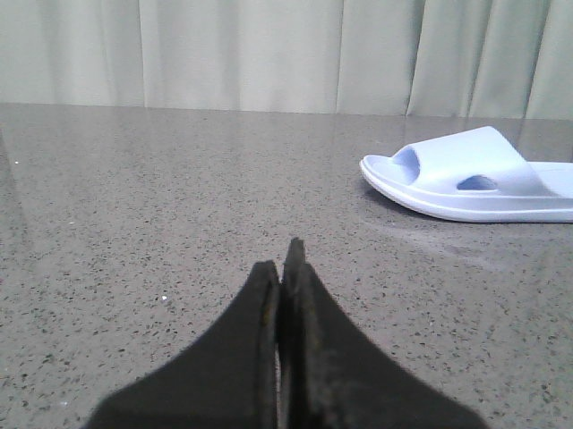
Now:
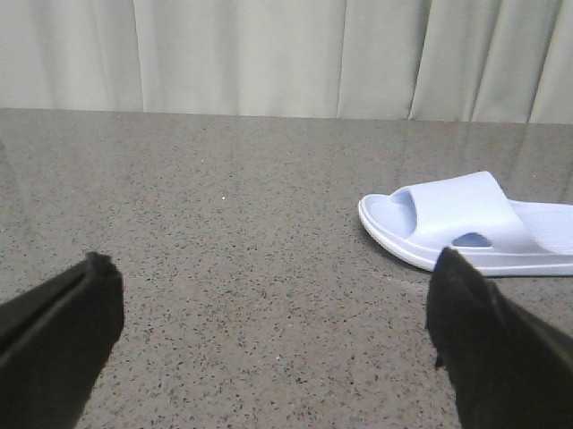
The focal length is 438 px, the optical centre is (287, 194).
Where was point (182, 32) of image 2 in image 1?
[185, 28]
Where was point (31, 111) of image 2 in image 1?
[33, 105]
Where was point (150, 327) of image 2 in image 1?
[147, 255]
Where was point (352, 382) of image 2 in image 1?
[358, 298]
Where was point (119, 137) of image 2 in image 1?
[120, 123]
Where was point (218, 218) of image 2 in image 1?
[217, 180]
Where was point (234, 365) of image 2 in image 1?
[234, 283]
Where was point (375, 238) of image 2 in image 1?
[377, 187]
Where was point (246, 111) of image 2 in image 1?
[247, 106]
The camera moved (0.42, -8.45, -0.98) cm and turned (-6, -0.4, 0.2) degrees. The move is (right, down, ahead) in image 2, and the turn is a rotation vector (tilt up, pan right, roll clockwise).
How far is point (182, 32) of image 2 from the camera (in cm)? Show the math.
Match in image 1: (185, 28)
Lens distortion: small
With the camera's turn undone = (185, 28) rotated by (6, 0.4, -0.2) degrees = (183, -26)
Shift in y = -26 - 32 = -58 px
Pixels from centre = -26 - 194 = -220 px
Depth = (focal length × move down - pixels from centre × move ahead) / shift = (438 × (-8.45) - (-220) × (-0.98)) / (-58) = (-3701.1 - 215.6) / (-58) = -3916.7 / (-58) = 67.5 cm
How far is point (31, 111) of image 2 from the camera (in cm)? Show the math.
Match in image 1: (33, 105)
Lens distortion: small
With the camera's turn undone = (33, 105) rotated by (6, 0.4, -0.2) degrees = (30, 57)
Shift in y = 57 - 111 = -54 px
Pixels from centre = 57 - 194 = -137 px
Depth = (focal length × move down - pixels from centre × move ahead) / shift = (438 × (-8.45) - (-137) × (-0.98)) / (-54) = (-3701.1 - 134.26) / (-54) = -3835.36 / (-54) = 71.0 cm
